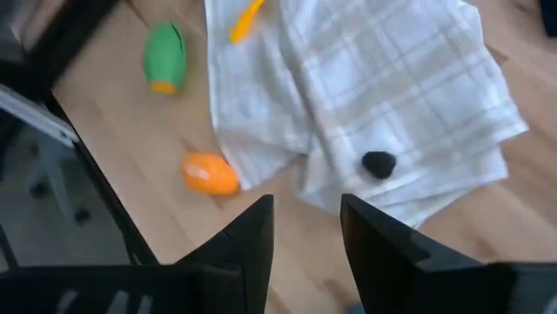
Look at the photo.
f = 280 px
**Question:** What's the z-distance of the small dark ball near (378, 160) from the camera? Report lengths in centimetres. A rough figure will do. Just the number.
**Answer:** 24

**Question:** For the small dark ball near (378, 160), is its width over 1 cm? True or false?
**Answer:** true

